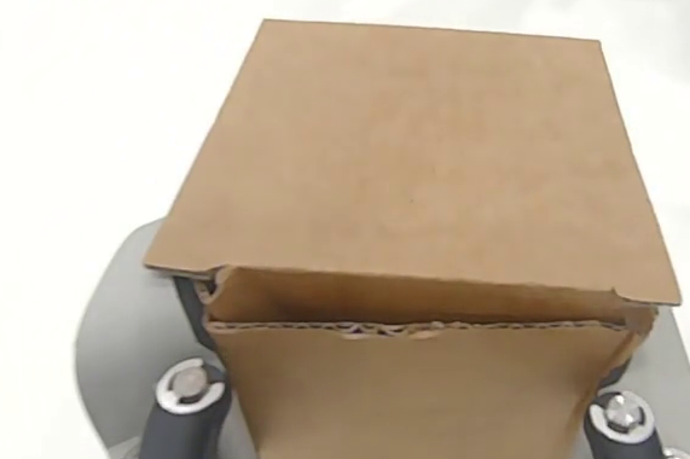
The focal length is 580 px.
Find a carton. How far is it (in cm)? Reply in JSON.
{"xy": [430, 169], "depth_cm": 10.5}
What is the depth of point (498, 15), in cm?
34.2
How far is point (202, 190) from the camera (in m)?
0.100
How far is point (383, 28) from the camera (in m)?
0.137
